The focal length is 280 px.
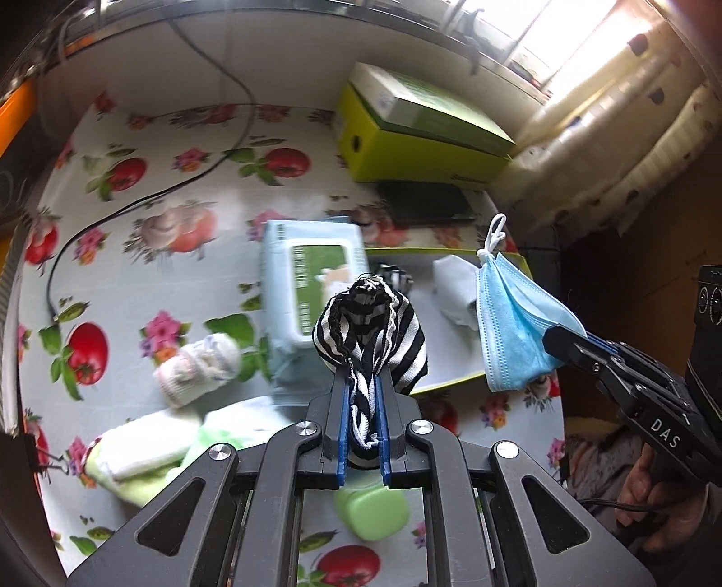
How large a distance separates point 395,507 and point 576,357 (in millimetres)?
174

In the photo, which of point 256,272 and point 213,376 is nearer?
point 213,376

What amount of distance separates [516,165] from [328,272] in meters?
0.447

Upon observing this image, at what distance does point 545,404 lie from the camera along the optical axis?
0.339 meters

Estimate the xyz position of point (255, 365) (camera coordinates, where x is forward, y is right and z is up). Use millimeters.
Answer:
(245, -98, -59)

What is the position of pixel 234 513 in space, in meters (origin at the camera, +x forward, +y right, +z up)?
(0.053, -0.033, -0.056)

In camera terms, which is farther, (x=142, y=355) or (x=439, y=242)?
(x=439, y=242)

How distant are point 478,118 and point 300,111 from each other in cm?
29.8

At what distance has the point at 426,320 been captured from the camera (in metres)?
0.318

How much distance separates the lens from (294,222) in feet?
0.816

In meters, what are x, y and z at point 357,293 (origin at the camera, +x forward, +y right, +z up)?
(0.126, -0.001, 0.004)

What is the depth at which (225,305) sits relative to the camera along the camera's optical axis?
0.837 feet

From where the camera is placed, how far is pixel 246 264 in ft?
0.908

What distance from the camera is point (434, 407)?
0.285 metres

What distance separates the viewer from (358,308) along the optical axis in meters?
0.123

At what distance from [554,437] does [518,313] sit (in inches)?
13.70

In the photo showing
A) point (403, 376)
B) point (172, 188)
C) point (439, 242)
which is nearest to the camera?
point (403, 376)

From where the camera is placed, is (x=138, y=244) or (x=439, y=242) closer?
(x=138, y=244)

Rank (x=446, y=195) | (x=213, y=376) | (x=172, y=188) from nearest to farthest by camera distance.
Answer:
(x=213, y=376), (x=172, y=188), (x=446, y=195)

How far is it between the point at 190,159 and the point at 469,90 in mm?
499

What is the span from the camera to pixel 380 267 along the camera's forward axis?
0.988 ft

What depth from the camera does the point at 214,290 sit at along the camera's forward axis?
257 millimetres

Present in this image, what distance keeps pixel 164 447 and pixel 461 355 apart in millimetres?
325
